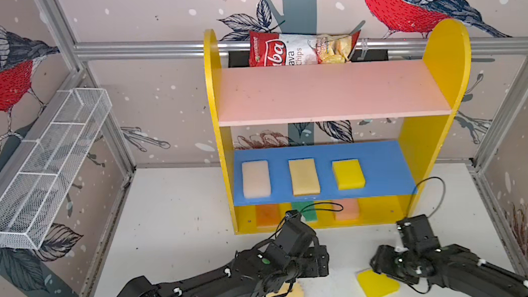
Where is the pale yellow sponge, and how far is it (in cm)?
(305, 180), 98.0 cm
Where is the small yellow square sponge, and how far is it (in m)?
(349, 173), 0.995 m
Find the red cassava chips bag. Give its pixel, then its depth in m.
(266, 48), 0.879 m
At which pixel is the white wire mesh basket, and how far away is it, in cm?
(29, 208), 72.5 cm
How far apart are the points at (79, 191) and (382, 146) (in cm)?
91.6
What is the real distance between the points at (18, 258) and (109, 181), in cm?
42.6
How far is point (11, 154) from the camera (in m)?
0.748
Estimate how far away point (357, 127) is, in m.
1.180
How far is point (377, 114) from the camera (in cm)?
76.5
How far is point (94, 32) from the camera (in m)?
0.921
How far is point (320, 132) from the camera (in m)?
1.198
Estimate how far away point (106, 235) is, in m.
1.114
